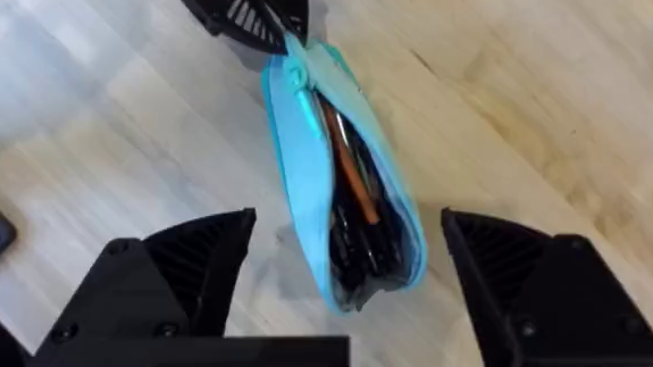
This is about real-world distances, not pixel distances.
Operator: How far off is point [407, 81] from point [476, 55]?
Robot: It's about 0.070 m.
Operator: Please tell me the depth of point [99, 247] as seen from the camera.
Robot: Somewhere near 0.399 m.
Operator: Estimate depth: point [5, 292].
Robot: I'd estimate 0.402 m.
